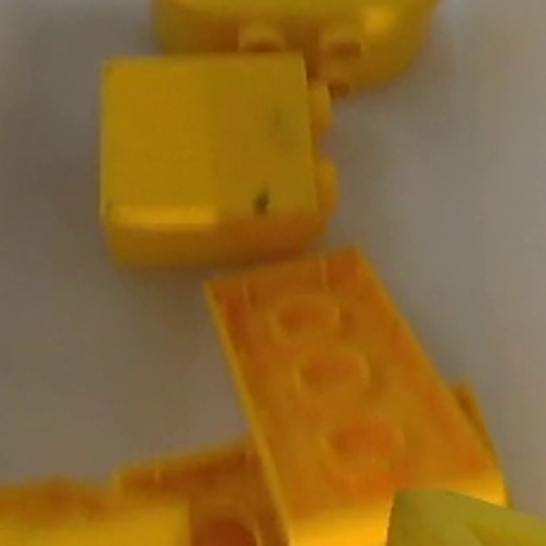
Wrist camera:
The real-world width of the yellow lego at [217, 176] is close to 1.6 inches.
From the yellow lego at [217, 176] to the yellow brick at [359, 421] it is 1.9 inches.
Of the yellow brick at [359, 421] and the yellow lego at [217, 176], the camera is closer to the yellow brick.
